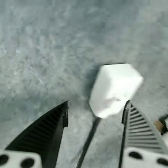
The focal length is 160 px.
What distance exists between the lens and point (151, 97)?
0.18 metres

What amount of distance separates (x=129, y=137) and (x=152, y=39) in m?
0.09

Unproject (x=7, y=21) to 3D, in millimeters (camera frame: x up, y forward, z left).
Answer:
(43, 107, 52)

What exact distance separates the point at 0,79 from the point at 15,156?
7.6 cm

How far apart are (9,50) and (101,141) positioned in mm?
153

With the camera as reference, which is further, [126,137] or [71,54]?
[71,54]

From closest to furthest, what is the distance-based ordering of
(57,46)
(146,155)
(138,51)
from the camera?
(146,155) → (57,46) → (138,51)

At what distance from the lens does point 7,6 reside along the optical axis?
10.2cm

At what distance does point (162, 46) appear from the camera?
147 mm

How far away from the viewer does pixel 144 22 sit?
0.13 meters

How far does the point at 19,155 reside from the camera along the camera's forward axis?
0.07 meters

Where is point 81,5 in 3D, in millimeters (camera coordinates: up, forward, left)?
(55, 113, 2)

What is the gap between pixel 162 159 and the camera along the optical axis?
0.07m

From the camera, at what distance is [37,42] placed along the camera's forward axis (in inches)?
4.66

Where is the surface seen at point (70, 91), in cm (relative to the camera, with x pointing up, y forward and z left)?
(-0.7, 14.9, 1.2)

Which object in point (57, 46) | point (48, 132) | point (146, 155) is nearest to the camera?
point (146, 155)

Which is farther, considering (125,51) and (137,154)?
(125,51)

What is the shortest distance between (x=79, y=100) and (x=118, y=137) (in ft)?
0.29

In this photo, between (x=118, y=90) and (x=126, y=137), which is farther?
(x=118, y=90)

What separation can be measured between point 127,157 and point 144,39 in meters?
0.10

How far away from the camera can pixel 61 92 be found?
147mm

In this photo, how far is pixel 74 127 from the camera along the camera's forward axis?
0.578 feet
